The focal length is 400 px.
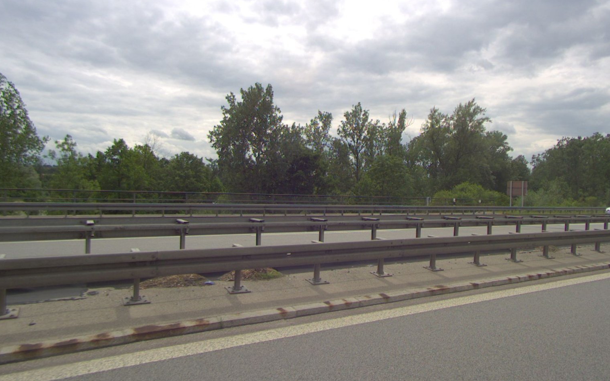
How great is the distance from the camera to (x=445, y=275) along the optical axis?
23.4ft

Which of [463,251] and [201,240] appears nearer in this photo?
[463,251]

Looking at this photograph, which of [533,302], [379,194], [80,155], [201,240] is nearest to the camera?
[533,302]

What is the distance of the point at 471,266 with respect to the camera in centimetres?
790

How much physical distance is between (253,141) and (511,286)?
4997 centimetres

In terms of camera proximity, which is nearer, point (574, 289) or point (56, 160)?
point (574, 289)

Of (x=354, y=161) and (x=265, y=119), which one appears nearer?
(x=265, y=119)

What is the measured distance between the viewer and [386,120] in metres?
73.7

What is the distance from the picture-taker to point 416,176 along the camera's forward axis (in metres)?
72.1

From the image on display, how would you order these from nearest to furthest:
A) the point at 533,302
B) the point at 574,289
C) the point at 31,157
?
the point at 533,302, the point at 574,289, the point at 31,157

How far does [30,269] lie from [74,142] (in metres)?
54.7

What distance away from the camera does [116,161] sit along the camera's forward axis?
7101cm

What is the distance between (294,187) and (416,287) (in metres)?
53.1

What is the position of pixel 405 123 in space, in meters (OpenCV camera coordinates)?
(19.20, -12.40, 76.01)

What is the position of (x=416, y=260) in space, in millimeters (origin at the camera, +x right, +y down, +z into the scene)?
(2235, 1343, 7950)

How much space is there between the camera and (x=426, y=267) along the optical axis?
24.6 feet

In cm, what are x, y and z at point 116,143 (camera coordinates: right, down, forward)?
(-3308, -796, 6963)

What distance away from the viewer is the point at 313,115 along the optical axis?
7162 cm

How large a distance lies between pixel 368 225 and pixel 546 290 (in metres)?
3.37

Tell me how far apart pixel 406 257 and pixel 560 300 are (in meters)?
2.73

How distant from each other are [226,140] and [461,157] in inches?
1598

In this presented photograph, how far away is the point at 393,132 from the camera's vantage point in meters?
73.2

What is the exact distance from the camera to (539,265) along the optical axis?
8.61 meters
